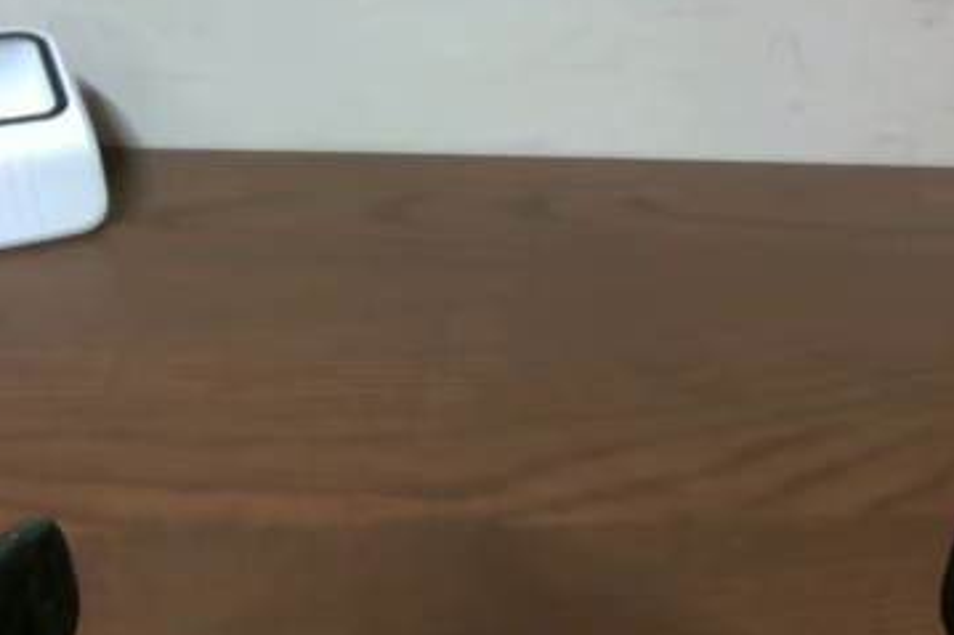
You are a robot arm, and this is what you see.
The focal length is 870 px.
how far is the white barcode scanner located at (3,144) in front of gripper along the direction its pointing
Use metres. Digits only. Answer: 0.36
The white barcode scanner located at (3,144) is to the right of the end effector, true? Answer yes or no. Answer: no
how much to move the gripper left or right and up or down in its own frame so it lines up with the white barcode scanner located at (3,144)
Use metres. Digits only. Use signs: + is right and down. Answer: [-0.26, 0.05]
